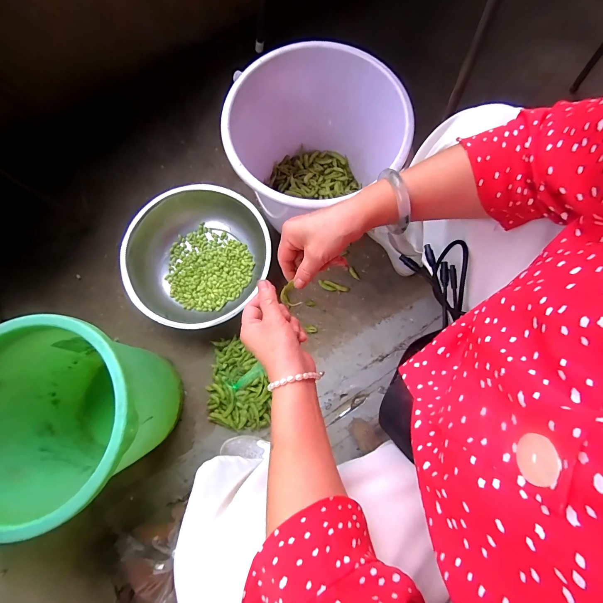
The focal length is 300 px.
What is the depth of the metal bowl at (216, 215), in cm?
77.7
